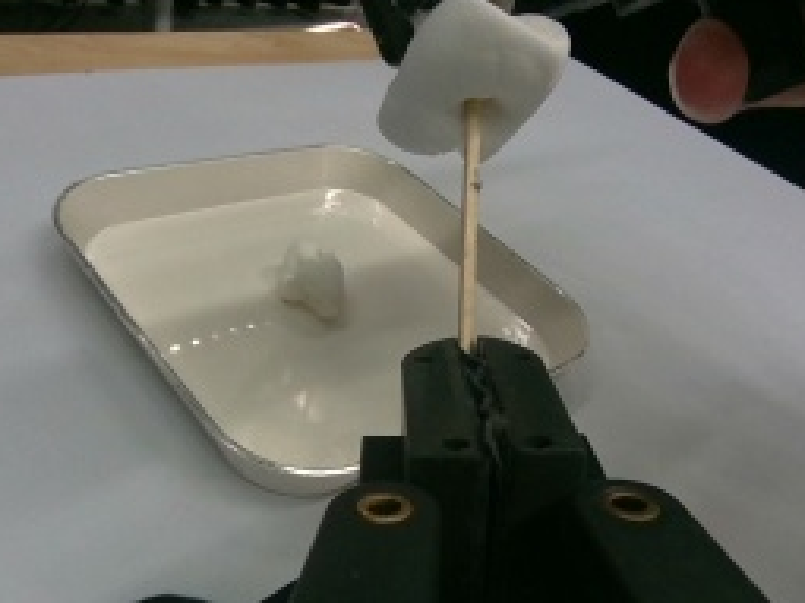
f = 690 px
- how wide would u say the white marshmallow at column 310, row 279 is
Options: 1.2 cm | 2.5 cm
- 2.5 cm
